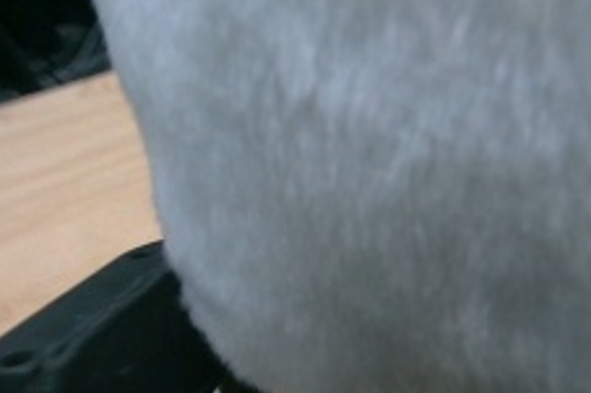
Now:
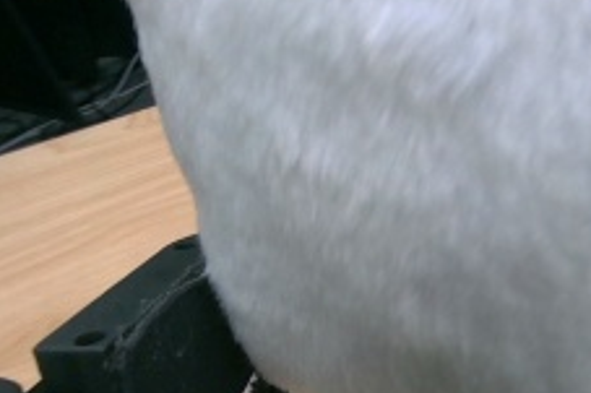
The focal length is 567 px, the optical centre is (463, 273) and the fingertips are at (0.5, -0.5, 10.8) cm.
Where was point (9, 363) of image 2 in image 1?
out of view
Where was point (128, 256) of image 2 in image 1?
[81, 236]
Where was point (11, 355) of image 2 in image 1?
out of view
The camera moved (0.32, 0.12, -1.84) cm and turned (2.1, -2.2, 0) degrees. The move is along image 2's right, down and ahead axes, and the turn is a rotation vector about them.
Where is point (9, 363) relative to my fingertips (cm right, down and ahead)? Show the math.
Match in image 1: out of view, so can't triangulate
Depth by eye: about 25.6 cm
Right of the camera: about -20.8 cm
Down from the camera: about 4.1 cm
From the fingertips = (right, down, depth) - fingertips = (-20.8, 4.1, 25.6) - (0.5, -0.5, 10.8) = (-21.3, 4.6, 14.8) cm
Between the fingers? no
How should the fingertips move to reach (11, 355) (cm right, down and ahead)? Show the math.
Match in image 1: out of view, so can't triangulate
Depth by eye: about 25.9 cm
Right of the camera: about -20.9 cm
Down from the camera: about 3.8 cm
From the fingertips = (right, down, depth) - fingertips = (-20.9, 3.8, 25.9) - (0.5, -0.5, 10.8) = (-21.4, 4.3, 15.1) cm
Between the fingers? no
